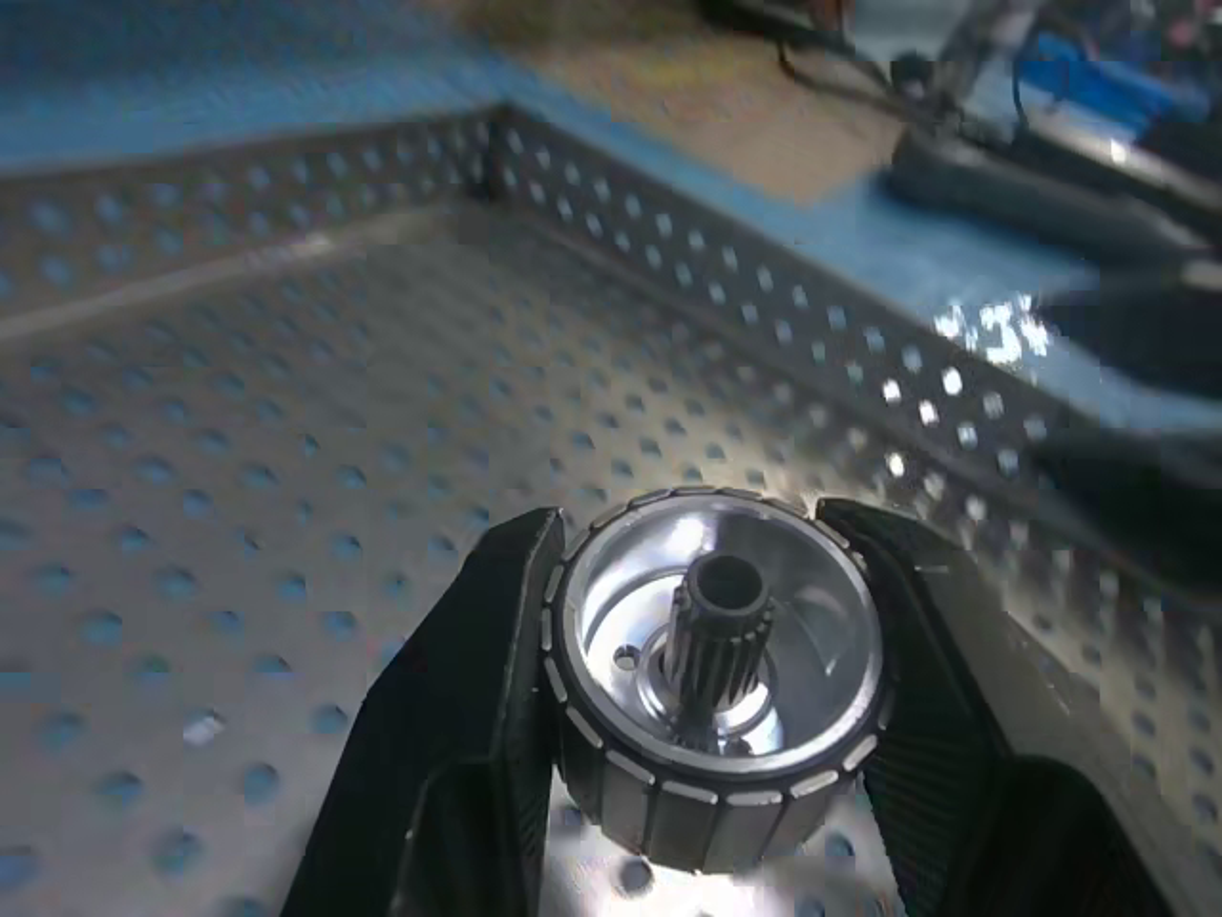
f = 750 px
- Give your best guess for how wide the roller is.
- 34 mm
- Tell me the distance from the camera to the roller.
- 78 mm
